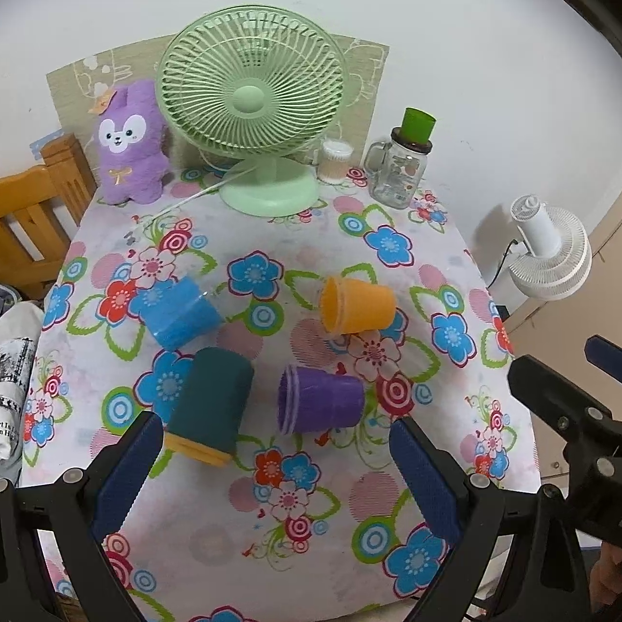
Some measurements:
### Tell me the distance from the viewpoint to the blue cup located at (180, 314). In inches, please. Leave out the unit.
11.6

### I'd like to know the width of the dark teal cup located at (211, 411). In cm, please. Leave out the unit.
6.3

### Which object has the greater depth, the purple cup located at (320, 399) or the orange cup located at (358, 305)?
orange cup

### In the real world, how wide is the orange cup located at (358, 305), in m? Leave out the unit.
0.061

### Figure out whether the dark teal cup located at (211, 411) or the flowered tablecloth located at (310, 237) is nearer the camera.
dark teal cup

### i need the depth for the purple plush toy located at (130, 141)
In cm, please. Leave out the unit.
35.9

